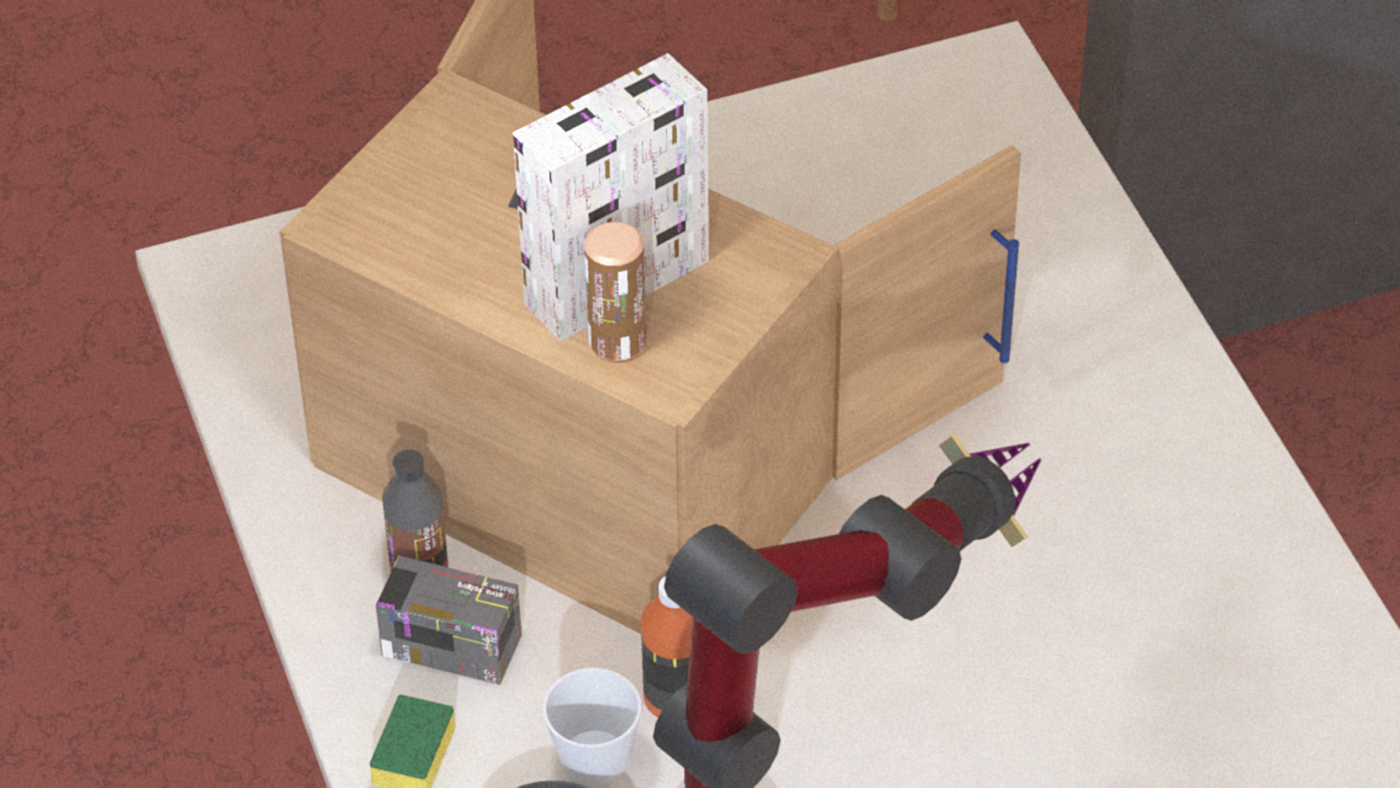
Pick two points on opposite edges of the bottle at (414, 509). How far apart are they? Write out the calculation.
Physical size ≈ 5.5 cm
Opposite edges: (384, 513), (442, 507)
Apparent size = √((442 - 384)² + (513 - 507)²) = 58 px
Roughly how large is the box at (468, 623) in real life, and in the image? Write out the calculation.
Physical size ≈ 14.5 cm
Opposite edges: (377, 601), (520, 637)
Apparent size = √((520 - 377)² + (637 - 601)²) = 147 px
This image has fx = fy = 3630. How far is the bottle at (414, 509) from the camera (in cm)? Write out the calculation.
Depth = focal length × physical size / apparent size = 3630 × 5.5 / 58 = 344.2 cm
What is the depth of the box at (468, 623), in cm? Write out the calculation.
Depth = focal length × physical size / apparent size = 3630 × 14.5 / 147 = 358.1 cm
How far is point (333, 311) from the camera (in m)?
3.456
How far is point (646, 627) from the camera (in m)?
3.376
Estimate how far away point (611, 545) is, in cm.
344.8
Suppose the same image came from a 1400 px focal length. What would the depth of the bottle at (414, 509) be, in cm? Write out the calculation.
Depth = focal length × physical size / apparent size = 1400 × 5.5 / 58 = 132.8 cm
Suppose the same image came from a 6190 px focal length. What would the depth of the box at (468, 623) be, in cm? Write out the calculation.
Depth = focal length × physical size / apparent size = 6190 × 14.5 / 147 = 610.6 cm
